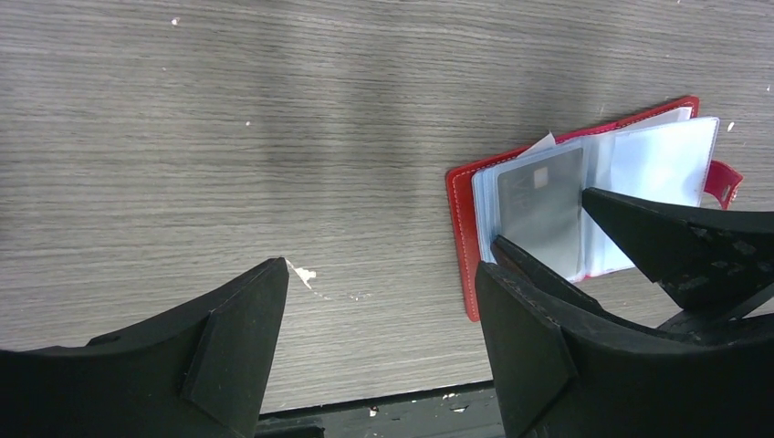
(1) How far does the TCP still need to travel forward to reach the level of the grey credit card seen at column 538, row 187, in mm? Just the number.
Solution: 70
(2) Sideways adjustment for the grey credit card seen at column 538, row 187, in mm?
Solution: 86 to the right
